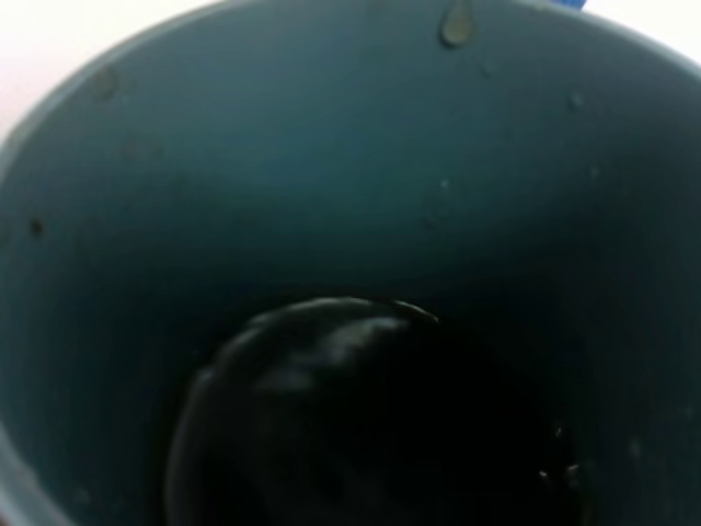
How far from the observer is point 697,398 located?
0.327 feet
